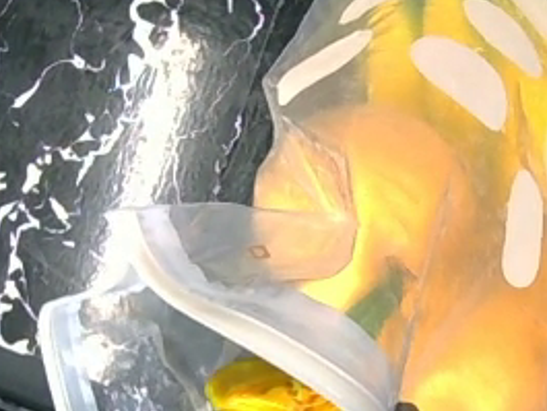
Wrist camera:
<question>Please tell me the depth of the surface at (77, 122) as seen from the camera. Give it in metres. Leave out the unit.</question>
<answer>0.407</answer>
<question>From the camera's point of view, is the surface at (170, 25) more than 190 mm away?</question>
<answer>Yep</answer>
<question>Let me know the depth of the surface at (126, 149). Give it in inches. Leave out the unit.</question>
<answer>15.9</answer>
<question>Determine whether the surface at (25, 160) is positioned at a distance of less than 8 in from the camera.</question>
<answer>Nope</answer>
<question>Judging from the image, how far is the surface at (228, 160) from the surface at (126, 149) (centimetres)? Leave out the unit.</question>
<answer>4.9</answer>
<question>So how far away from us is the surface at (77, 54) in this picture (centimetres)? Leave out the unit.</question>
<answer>40.3</answer>
